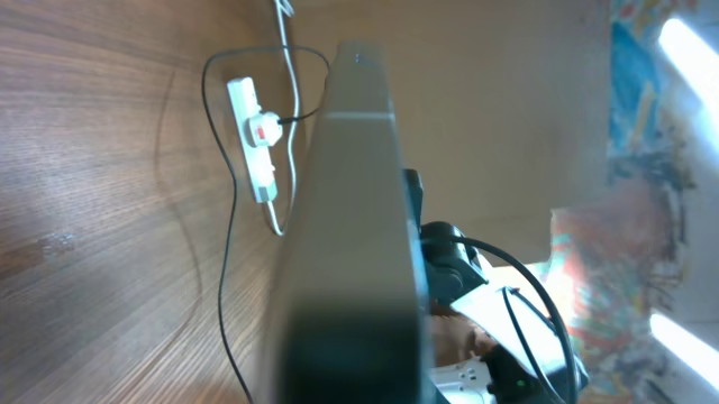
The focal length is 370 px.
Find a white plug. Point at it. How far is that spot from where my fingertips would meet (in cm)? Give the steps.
Where the fingertips would meet: at (356, 331), depth ≈ 9.5 cm
White plug: at (258, 127), depth ≈ 55.9 cm
Ahead = object depth - fingertip depth = 55.9 - 9.5 = 46.4 cm
Right of the fingertips ≈ -15.4 cm
Down from the fingertips ≈ -15.0 cm
Distance = √(ahead² + right² + down²) = √(46.4² + (-15.4)² + (-15.0)²) = 51.1 cm
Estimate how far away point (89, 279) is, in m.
0.285
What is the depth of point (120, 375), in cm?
30.7
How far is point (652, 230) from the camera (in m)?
2.411
